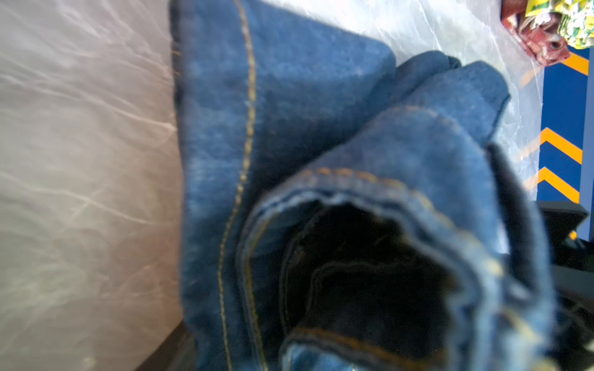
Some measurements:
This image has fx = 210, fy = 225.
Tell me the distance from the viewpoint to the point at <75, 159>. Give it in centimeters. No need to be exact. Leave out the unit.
7

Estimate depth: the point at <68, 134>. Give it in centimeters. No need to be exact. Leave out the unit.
7

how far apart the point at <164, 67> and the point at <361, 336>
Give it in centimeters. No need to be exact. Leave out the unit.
11

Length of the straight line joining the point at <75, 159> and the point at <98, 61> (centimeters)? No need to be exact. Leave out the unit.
3

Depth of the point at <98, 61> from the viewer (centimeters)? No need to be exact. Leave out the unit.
7

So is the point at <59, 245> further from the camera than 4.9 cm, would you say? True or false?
True

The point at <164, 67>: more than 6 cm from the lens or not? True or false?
True

